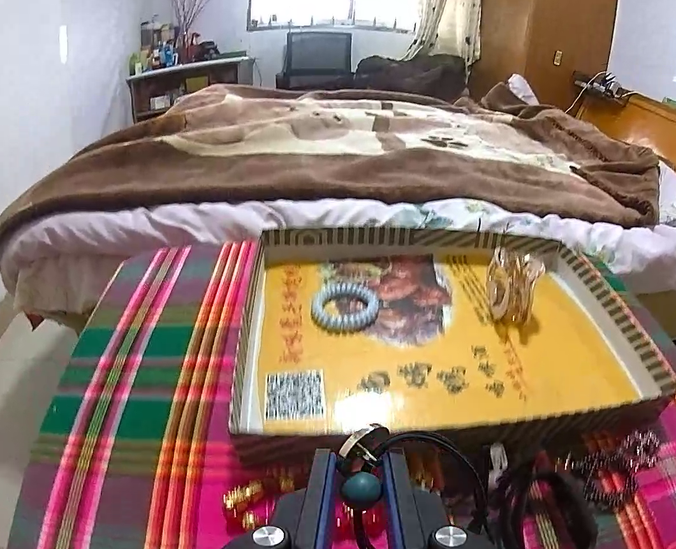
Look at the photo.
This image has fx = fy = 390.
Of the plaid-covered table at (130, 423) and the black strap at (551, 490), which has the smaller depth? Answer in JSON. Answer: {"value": "black strap"}
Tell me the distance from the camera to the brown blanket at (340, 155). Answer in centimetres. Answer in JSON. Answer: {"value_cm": 85.2}
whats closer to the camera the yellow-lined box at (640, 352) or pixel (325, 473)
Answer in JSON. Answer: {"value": "pixel (325, 473)"}
